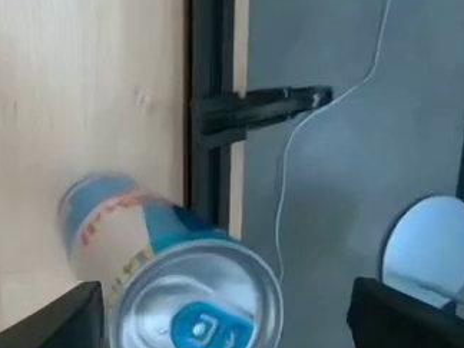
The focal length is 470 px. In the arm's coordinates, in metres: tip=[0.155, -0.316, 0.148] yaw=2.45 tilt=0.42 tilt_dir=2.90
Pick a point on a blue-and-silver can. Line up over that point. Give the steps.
Blue-and-silver can: pixel (188, 284)
Spot straight below the gripper: (173, 280)
Offset right in the picture ≈ 0.005 m
Offset up in the picture ≈ -0.001 m
Picture right, in the arm's axes = (cos(yaw), sin(yaw)) = (cos(2.45), sin(2.45)) = (-0.770, 0.638)
Picture up, in the arm's axes = (-sin(yaw), cos(yaw)) = (-0.638, -0.770)
Move = offset right · picture right + offset up · picture up = 0.005 · (-0.770, 0.638) + (-0.001) · (-0.638, -0.770) = (-0.003, 0.004) m
New position = tip + move = (0.155, -0.316) + (-0.003, 0.004) = (0.152, -0.312) m
Length of the move = √((-0.003)² + 0.004²) = 0.005 m
Already lined up (within 0.02 m)? 0.005 < 0.02, so yes
